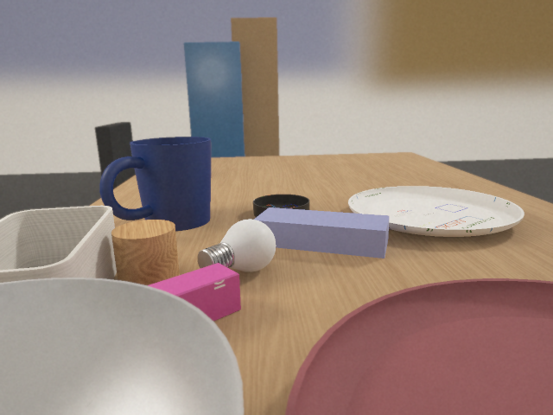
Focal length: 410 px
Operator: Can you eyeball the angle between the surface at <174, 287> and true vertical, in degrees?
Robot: 90
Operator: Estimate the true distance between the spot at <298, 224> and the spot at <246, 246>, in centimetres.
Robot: 6.4
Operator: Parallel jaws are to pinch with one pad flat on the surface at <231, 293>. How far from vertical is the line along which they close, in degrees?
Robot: 90
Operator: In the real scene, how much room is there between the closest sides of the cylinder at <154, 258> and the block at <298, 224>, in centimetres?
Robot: 7.0
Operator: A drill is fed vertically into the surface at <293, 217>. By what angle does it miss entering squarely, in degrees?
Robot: 0
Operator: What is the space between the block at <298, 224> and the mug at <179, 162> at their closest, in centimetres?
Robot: 6.2
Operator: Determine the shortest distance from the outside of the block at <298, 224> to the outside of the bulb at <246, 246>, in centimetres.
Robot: 2.7
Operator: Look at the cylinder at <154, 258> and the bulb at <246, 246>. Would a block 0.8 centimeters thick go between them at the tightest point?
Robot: Yes
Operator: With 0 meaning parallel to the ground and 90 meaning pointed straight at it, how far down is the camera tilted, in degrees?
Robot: 16
